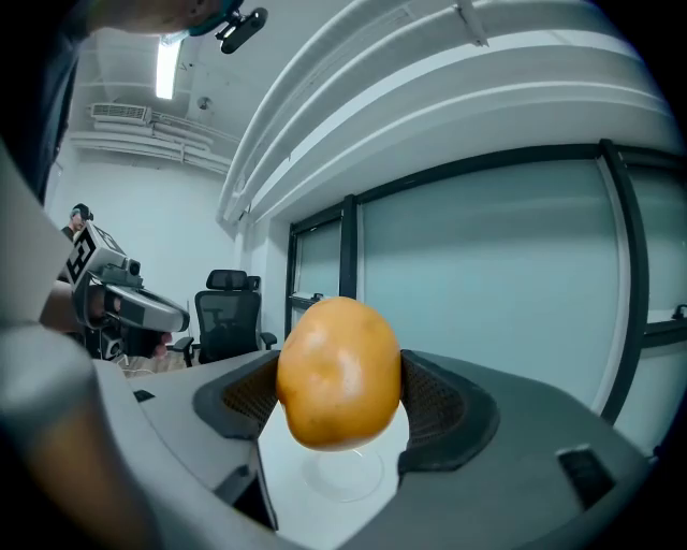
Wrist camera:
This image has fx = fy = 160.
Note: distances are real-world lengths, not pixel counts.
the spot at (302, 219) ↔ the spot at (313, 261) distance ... 1.7 feet.
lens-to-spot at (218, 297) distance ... 3.6 feet.
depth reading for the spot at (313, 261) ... 5.3 feet.
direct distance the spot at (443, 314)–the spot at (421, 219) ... 1.8 feet.
